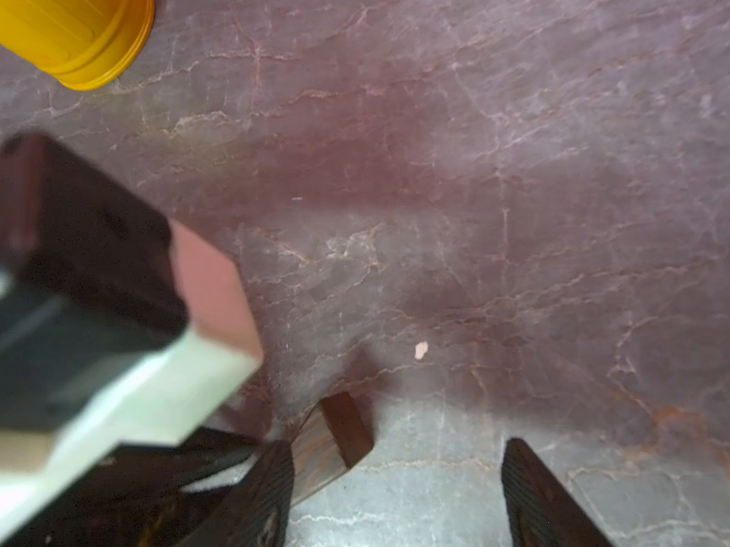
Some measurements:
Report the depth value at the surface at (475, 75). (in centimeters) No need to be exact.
17 centimeters, roughly.
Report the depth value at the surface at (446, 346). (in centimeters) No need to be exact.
15 centimeters, roughly.
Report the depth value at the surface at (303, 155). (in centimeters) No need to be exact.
20 centimeters, roughly.
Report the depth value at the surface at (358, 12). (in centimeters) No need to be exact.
20 centimeters, roughly.
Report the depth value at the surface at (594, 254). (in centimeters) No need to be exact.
14 centimeters, roughly.
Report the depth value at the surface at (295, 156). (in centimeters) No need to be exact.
20 centimeters, roughly.
